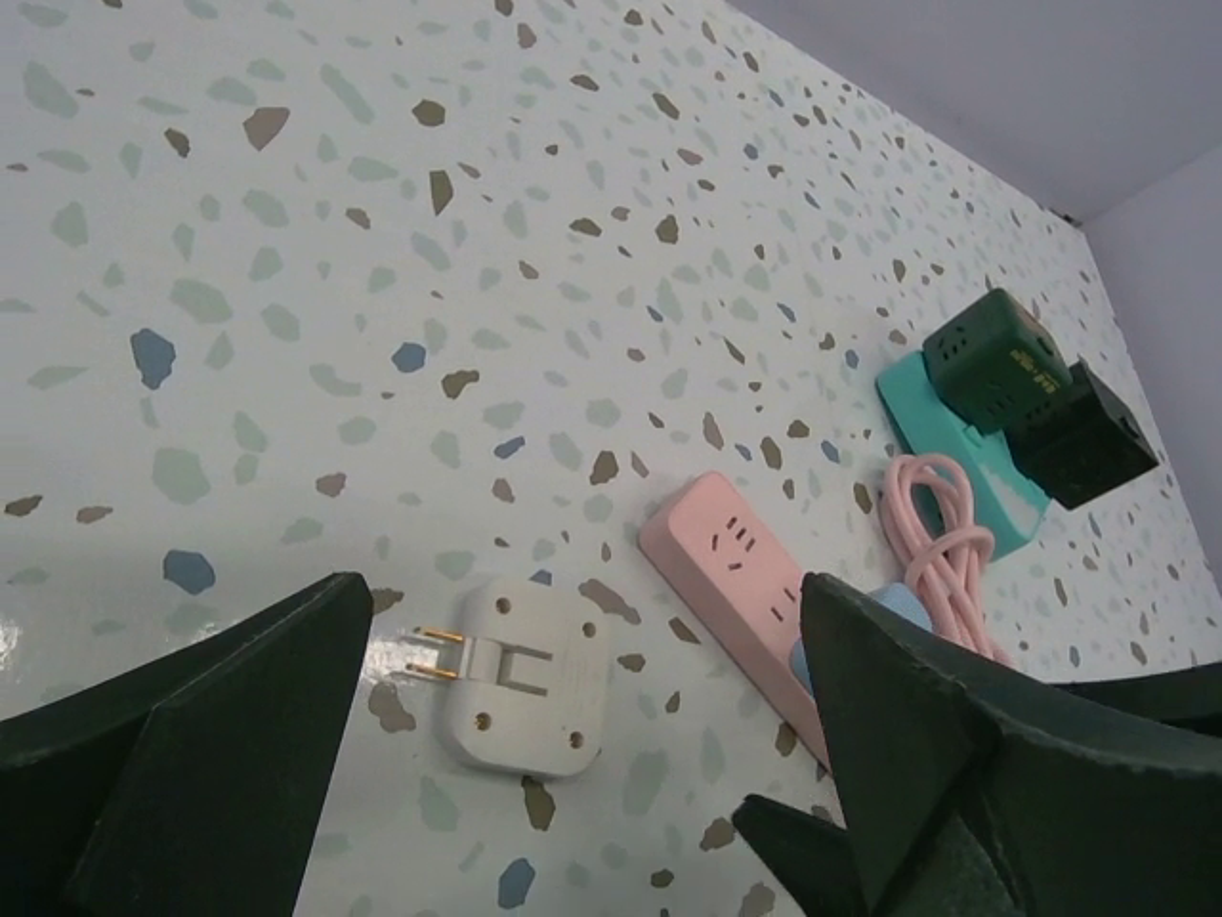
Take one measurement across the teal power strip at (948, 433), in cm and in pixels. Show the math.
True size ≈ 13.0 cm
Edges: (894, 364), (1031, 538)
Apparent size = √((1031 - 894)² + (538 - 364)²) = 221 px
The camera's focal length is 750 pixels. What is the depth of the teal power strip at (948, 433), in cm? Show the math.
Depth = focal length × true size / apparent size = 750 × 13.0 / 221 = 44.1 cm
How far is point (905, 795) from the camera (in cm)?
9.6
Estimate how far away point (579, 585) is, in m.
0.303
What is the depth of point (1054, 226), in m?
0.792
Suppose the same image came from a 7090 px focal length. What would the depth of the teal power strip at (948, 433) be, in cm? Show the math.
Depth = focal length × true size / apparent size = 7090 × 13.0 / 221 = 417.1 cm
